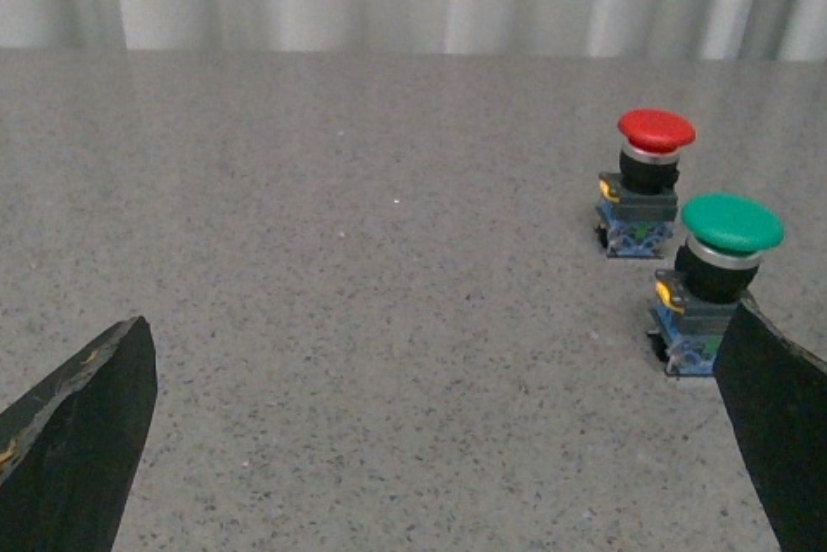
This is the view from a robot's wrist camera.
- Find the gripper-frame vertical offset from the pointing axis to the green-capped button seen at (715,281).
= Down by 10.2 centimeters
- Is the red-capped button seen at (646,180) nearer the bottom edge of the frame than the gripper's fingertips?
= No
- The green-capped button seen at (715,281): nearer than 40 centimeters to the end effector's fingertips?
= Yes
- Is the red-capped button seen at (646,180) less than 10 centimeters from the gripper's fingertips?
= No
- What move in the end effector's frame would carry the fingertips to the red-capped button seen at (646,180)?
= Right by 14.0 centimeters; down by 10.8 centimeters; forward by 23.7 centimeters
